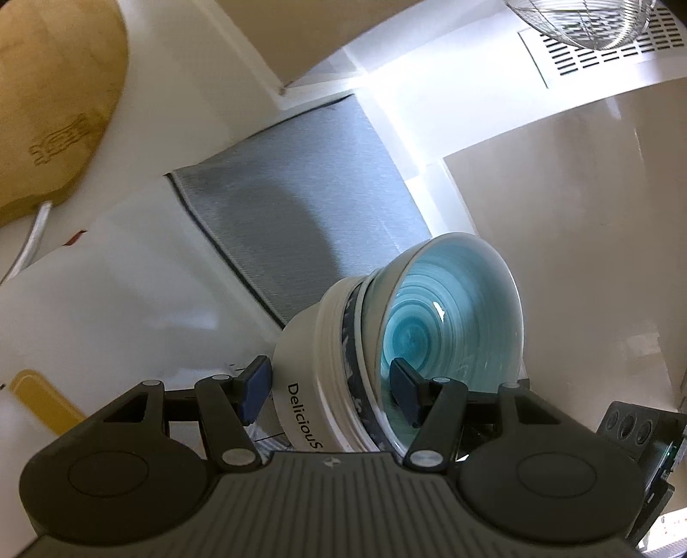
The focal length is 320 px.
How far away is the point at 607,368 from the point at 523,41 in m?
0.828

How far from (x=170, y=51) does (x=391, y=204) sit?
0.279 meters

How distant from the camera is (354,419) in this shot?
0.366 ft

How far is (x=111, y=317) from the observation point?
0.116 metres

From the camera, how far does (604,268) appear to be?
1.624 ft

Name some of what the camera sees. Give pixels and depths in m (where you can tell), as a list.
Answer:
- wooden cutting board (51, 107)
- white bowl (301, 369): 0.126 m
- wire strainer (579, 17)

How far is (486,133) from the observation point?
339 mm

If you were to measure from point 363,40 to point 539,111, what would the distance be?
0.272 m

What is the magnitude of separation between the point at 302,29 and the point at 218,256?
5.95 inches

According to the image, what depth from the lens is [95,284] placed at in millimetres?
113

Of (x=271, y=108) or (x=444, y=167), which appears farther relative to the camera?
(x=444, y=167)

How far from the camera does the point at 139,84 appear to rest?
14.4 cm

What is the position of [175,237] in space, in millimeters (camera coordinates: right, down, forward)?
(-85, -26, 152)

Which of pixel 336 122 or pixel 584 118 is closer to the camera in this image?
pixel 336 122

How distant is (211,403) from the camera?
0.081m

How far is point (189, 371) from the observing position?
140 millimetres

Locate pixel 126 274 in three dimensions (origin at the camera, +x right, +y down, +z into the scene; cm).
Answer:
(-9.8, -0.6, 12.6)

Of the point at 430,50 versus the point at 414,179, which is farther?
the point at 414,179
